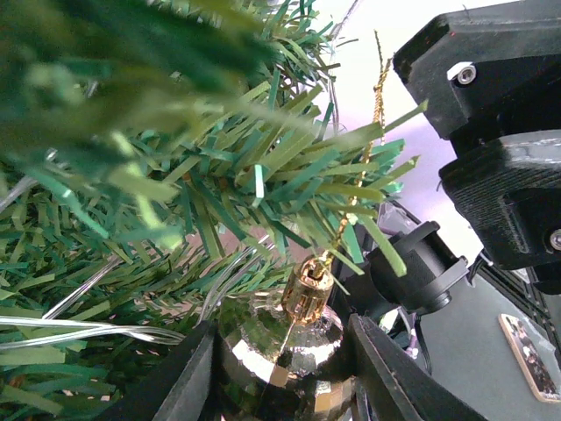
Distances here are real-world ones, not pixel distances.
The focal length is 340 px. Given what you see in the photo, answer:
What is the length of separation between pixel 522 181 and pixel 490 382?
59.3 cm

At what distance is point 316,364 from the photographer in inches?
3.02

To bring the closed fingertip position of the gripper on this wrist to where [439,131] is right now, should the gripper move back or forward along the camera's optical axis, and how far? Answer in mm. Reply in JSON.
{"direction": "forward", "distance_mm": 28}

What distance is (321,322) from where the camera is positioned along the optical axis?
3.30 inches

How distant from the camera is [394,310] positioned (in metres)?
0.463

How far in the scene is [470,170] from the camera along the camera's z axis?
0.071 metres

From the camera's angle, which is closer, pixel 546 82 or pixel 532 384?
pixel 546 82

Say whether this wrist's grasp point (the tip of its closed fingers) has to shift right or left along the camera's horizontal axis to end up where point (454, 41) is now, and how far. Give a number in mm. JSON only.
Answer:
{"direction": "right", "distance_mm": 38}

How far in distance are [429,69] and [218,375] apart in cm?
8.4

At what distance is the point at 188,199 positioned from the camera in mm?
84

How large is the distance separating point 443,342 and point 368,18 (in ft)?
1.701

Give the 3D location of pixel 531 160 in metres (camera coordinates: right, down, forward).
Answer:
(0.048, -0.010, 0.066)

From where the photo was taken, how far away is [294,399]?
2.88 inches

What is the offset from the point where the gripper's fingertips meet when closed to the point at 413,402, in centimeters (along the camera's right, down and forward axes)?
(2.0, -0.4, -4.1)

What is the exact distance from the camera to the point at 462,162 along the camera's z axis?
7.3 cm

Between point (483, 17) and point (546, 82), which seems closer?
point (483, 17)

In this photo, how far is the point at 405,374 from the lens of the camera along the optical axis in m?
0.063

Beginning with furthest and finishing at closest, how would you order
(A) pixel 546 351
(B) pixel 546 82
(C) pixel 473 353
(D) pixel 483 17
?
(A) pixel 546 351 → (C) pixel 473 353 → (B) pixel 546 82 → (D) pixel 483 17

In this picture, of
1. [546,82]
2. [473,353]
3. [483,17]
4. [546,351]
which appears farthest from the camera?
[546,351]

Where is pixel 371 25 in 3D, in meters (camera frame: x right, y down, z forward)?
(0.140, -0.301, 0.546)

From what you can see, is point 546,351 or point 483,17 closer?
point 483,17

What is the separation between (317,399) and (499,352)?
663 mm

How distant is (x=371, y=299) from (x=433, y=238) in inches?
4.08

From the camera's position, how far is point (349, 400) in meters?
0.068

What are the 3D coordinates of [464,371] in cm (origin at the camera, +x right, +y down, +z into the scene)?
(26.9, 23.6, 50.8)

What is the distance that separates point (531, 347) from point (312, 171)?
2.574ft

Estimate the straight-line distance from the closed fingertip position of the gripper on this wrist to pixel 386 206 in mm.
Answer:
614
